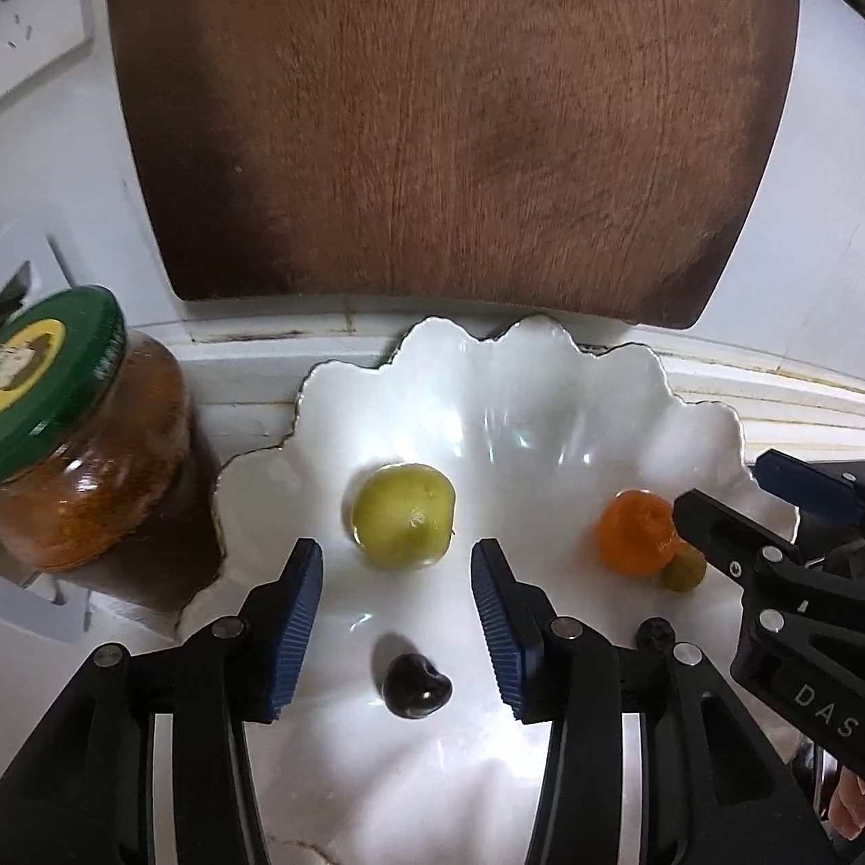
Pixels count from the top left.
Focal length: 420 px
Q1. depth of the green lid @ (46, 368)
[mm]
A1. Roughly 90 millimetres.

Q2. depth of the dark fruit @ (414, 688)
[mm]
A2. Roughly 146 millimetres.

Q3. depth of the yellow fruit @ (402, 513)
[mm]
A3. Roughly 169 millimetres.

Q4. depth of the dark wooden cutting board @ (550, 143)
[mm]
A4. Roughly 116 millimetres.

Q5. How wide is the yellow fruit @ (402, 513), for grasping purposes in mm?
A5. It measures about 43 millimetres.

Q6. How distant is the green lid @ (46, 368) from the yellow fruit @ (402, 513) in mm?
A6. Around 141 millimetres.

